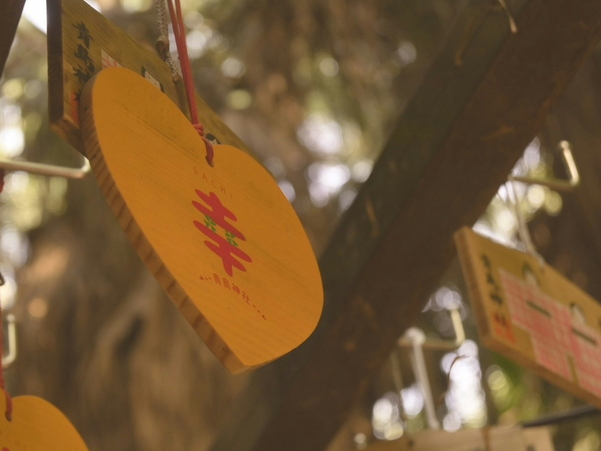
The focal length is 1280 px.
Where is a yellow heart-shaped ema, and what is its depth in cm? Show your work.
Location: (203, 223)
Endpoints: (94, 79), (296, 346)
Size in pixels = √((296 - 94)² + (346 - 79)²) = 335 px
Physical size ≈ 10.8 cm
Depth = focal length · physical size / size in pixels = 1280 · 10.8 / 335 = 41.3 cm
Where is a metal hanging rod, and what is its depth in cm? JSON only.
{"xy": [38, 168], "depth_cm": 56.0}
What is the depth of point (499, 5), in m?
0.57
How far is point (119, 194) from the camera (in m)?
0.40
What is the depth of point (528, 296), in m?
0.59
